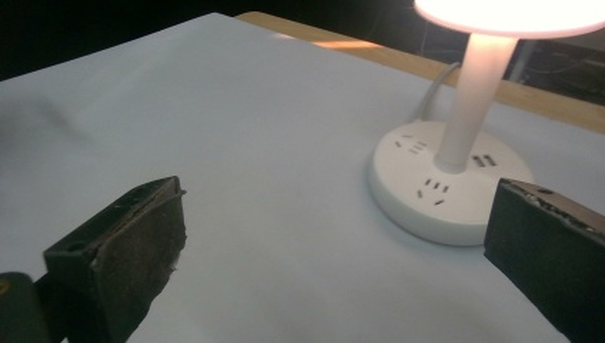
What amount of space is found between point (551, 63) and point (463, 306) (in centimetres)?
209.1

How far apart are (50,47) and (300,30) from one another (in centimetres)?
44.5

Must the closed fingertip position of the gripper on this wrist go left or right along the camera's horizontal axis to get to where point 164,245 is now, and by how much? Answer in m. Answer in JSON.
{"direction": "left", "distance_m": 0.043}

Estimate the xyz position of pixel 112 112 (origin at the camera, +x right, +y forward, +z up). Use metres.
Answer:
(-0.230, 0.373, 0.071)

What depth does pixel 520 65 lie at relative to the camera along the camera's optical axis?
1.53 m

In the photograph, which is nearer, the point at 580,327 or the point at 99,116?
the point at 580,327

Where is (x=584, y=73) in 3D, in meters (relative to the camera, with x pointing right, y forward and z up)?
(1.477, 1.614, 0.510)

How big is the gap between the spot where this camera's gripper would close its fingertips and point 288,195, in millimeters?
153

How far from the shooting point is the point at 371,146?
30.3 centimetres

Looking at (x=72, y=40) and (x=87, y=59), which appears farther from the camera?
(x=72, y=40)

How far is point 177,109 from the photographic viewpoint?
37.1 centimetres

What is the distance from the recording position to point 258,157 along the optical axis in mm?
300

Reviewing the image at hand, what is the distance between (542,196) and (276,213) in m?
0.19

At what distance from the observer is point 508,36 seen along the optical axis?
0.14m

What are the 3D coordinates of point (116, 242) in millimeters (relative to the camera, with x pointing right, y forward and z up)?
(-37, 61, -14)

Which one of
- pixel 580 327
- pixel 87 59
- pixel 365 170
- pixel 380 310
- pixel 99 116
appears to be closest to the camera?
pixel 580 327

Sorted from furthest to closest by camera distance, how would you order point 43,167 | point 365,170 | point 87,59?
point 87,59 → point 43,167 → point 365,170

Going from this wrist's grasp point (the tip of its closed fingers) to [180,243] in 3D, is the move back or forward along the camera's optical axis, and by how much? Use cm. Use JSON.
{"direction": "back", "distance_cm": 2.9}

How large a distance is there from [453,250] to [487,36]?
0.454 feet

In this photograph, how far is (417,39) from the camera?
1818 mm

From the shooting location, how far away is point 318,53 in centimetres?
46.2

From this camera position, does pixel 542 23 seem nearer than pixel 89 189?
Yes

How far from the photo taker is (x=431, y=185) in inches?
8.81

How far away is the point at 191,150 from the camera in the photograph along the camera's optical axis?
313mm

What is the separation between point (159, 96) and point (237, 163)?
0.589 feet

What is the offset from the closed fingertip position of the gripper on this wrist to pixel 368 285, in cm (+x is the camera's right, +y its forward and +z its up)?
(3.5, 9.0, -6.8)

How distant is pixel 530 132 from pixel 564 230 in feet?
0.99
